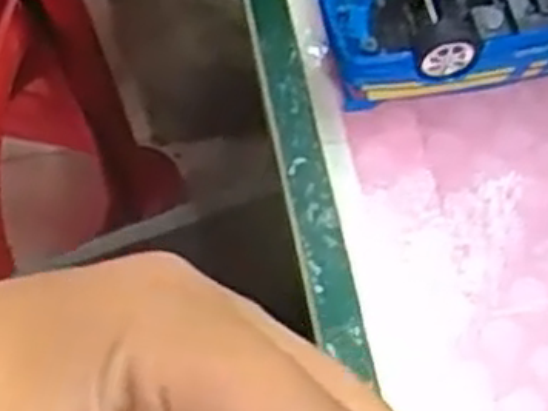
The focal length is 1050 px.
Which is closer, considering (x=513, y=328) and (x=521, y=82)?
(x=513, y=328)

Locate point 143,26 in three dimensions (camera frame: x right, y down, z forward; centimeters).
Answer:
(-15.7, -21.6, 127.7)

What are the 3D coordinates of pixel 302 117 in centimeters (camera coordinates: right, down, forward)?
(1.0, -2.9, 35.4)

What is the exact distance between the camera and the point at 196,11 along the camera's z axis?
4.131 feet

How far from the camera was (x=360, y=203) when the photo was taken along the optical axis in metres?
0.340

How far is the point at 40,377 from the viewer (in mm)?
167

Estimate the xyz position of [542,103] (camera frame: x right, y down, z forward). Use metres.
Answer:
(0.092, -0.035, 0.361)

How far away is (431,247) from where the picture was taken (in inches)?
12.99

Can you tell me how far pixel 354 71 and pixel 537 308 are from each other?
0.092 m

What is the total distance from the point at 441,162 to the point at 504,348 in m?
0.068

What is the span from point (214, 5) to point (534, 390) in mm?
992

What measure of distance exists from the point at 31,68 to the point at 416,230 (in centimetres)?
45.8

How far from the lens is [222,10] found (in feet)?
4.090

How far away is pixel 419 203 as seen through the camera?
338mm

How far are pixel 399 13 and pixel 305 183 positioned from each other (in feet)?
0.240

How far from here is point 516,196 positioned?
0.340 meters

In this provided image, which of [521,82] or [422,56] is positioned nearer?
[422,56]

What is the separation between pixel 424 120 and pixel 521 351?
88mm

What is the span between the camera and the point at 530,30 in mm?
327

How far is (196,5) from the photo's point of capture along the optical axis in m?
1.254
